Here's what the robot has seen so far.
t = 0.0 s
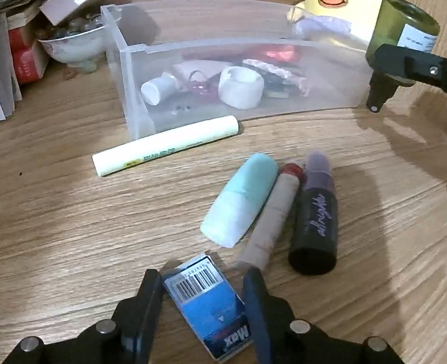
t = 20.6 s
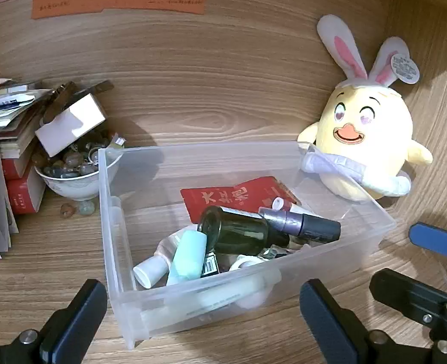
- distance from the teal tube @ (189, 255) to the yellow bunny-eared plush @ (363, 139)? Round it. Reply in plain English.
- The segment joining the teal tube @ (189, 255) and the yellow bunny-eared plush @ (363, 139) has a length of 26 centimeters.
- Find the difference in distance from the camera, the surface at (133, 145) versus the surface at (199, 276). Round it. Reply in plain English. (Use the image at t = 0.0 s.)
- The distance from the camera to the surface at (133, 145) exceeds that to the surface at (199, 276) by 5 centimeters.
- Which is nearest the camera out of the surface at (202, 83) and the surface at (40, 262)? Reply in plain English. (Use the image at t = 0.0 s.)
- From the camera's viewpoint, the closer of the surface at (202, 83) and the surface at (40, 262) is the surface at (40, 262).
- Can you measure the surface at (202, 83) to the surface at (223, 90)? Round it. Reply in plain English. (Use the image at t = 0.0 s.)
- The distance separating the surface at (202, 83) and the surface at (223, 90) is roughly 2 centimeters.
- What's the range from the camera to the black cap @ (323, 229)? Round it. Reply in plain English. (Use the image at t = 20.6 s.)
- The distance between the camera and the black cap @ (323, 229) comes out to 25 centimeters.
